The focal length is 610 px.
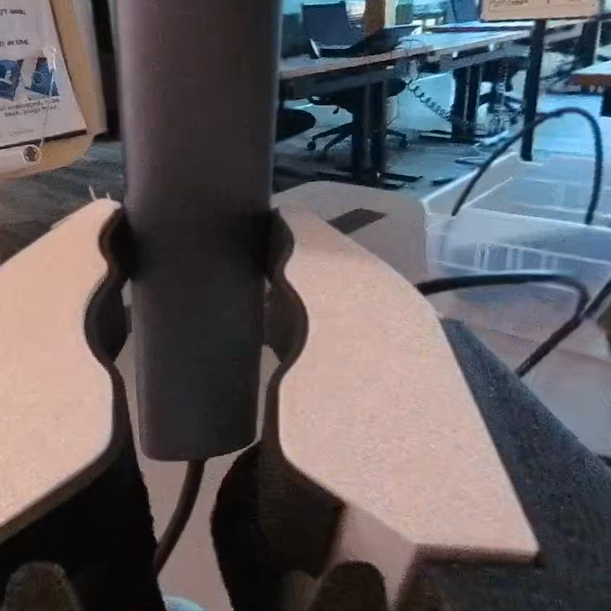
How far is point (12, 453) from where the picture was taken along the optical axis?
0.07 metres

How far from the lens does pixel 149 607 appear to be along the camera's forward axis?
27.1cm

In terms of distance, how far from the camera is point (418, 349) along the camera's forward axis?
0.09m

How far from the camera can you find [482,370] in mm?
90

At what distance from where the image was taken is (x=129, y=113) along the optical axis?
0.339ft
